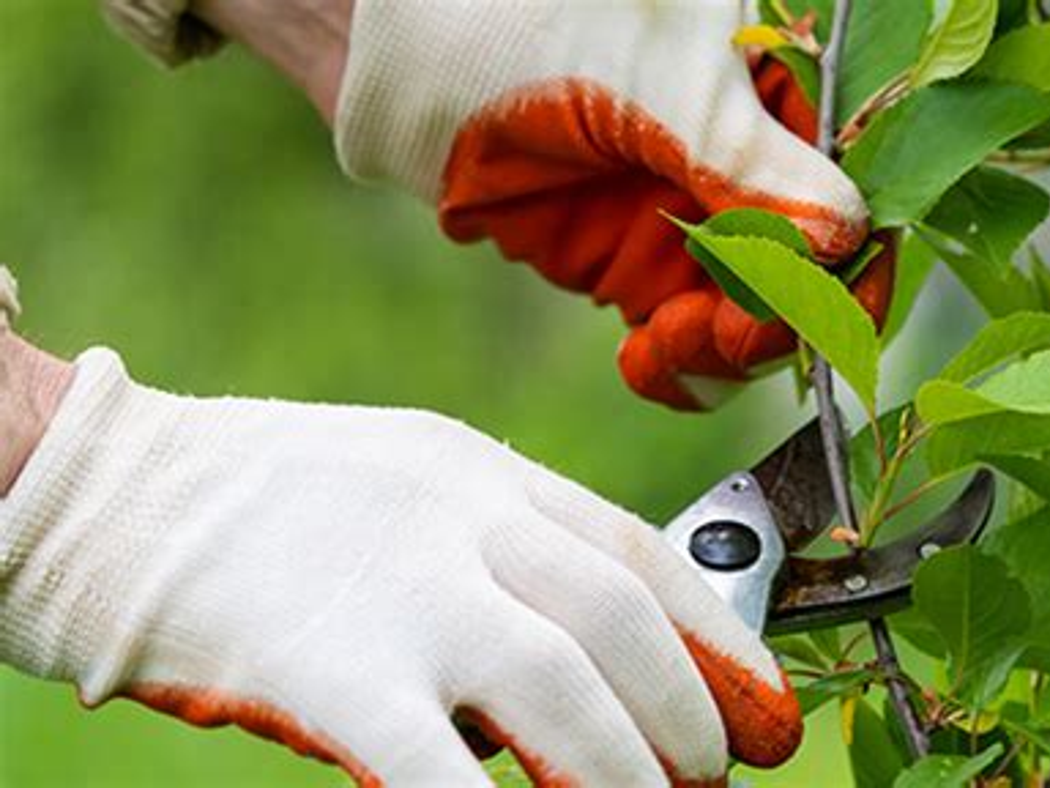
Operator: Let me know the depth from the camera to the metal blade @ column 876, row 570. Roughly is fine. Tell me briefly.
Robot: 0.96 m or so.
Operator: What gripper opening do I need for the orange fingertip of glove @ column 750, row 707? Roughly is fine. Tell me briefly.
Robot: The orange fingertip of glove @ column 750, row 707: about 0.02 m.
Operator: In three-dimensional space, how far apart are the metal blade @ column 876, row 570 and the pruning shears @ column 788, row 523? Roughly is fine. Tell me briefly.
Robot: Best guess: 0.05 m.
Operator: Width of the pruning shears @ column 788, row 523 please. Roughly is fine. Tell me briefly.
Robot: It measures about 0.05 m.
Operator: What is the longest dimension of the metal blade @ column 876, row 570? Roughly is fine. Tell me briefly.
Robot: Best guess, 0.07 m.
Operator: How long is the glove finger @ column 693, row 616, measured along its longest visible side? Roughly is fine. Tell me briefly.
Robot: About 0.10 m, I think.
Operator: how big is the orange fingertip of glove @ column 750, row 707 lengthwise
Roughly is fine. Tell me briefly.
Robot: Roughly 0.04 m at its longest.
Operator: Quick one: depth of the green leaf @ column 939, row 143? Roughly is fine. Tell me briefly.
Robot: The green leaf @ column 939, row 143 sits about 0.95 m away.
